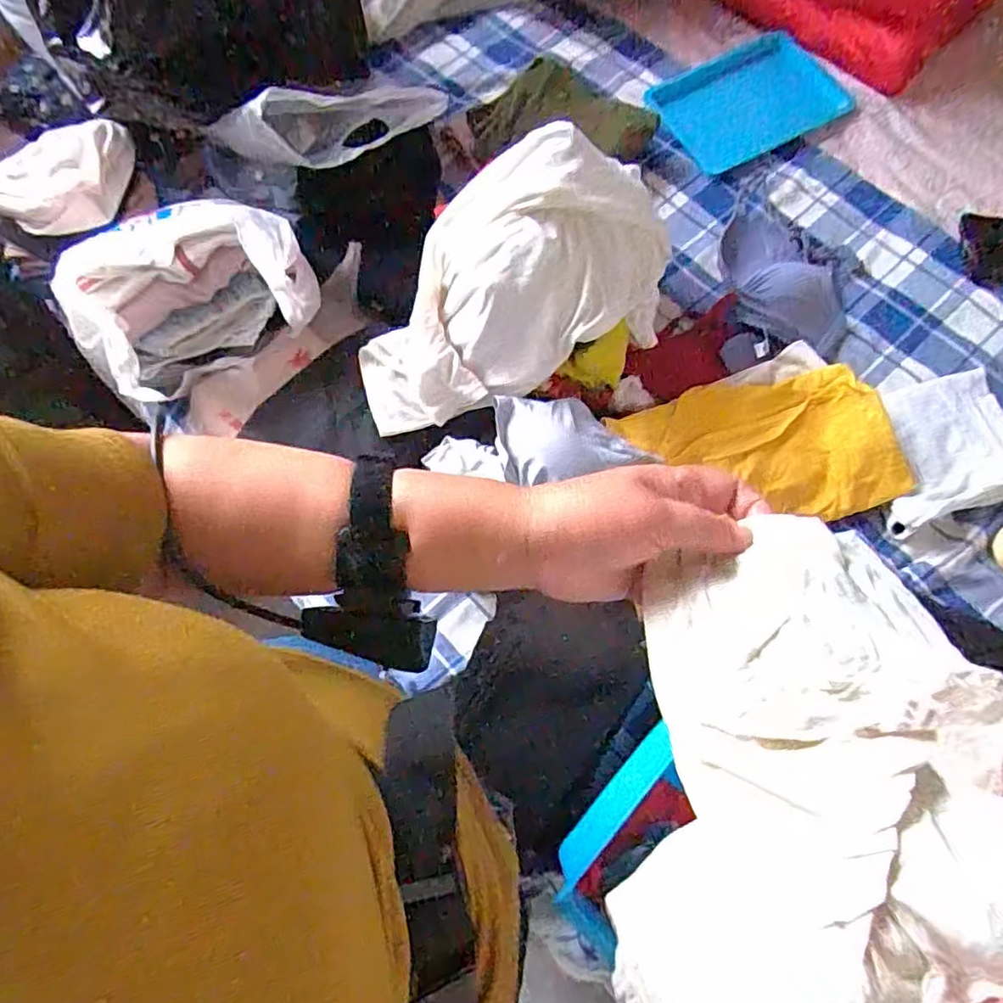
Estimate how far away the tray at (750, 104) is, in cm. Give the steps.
Endpoints: (673, 139), (824, 68)
Real size ≈ 26.2 cm
Apparent size = sqrt((824 - 673)^2 + (139 - 68)^2) = 167 px
Focal length ≈ 630 px
Depth = focal length * real size / apparent size = 630 * 26.2 / 167 = 98.8 cm
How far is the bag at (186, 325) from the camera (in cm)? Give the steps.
Endpoints: (81, 353), (287, 221)
Real size ≈ 28.9 cm
Apparent size = sqrt((287 - 81)^2 + (353 - 221)^2) = 245 px
Depth = focal length * real size / apparent size = 630 * 28.9 / 245 = 74.3 cm
